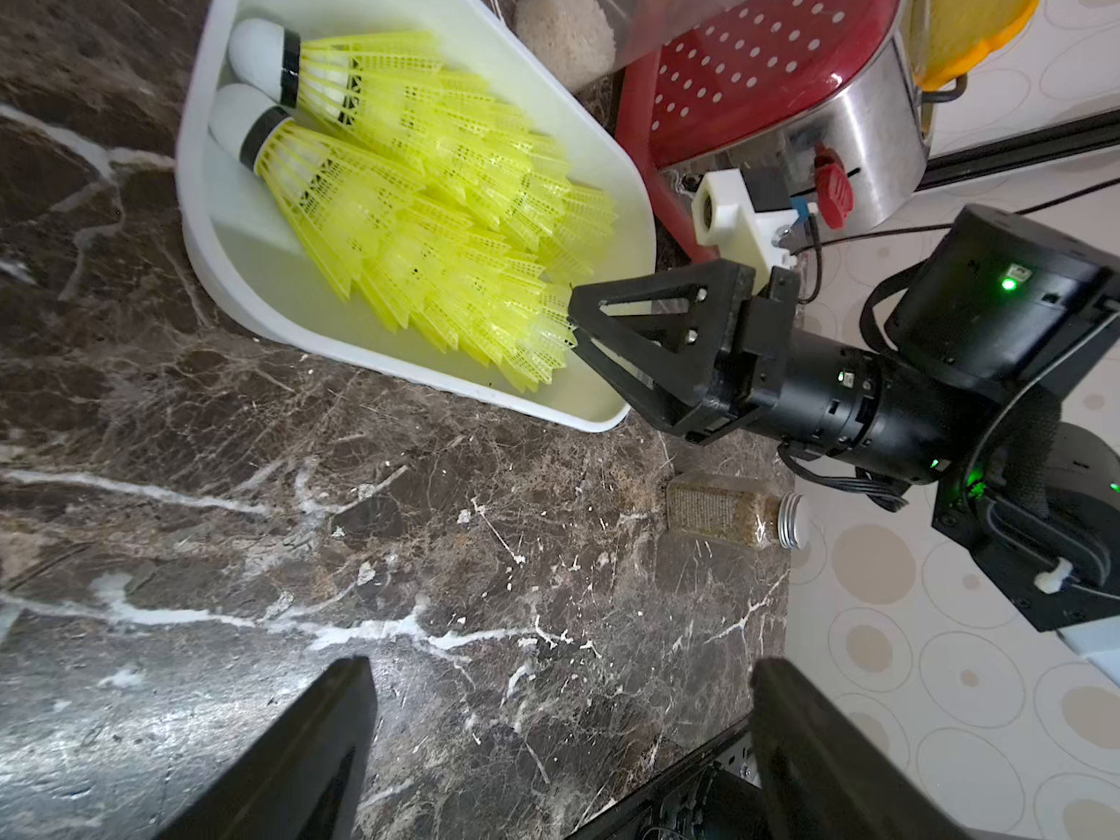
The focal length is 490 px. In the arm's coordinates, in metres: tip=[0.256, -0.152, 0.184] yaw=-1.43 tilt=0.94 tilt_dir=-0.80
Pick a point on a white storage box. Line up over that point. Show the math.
White storage box: at (264, 266)
Going straight down, the gripper lands at: (262, 535)
Gap right in the picture ≈ -0.003 m
Gap up in the picture ≈ 0.108 m
Picture right, in the arm's axes = (cos(yaw), sin(yaw)) = (cos(-1.43), sin(-1.43)) = (0.140, -0.990)
Picture up, in the arm's axes = (-sin(yaw), cos(yaw)) = (0.990, 0.140)
Move = gap right × picture right + gap up × picture up = -0.003 × (0.140, -0.990) + 0.108 × (0.990, 0.140) = (0.106, 0.018) m
New position = tip + move = (0.256, -0.152) + (0.106, 0.018) = (0.362, -0.134) m
Distance to move = √(0.106² + 0.018²) = 0.108 m
Lined up before the move (within 0.02 m)? 0.108 ≥ 0.02, so no
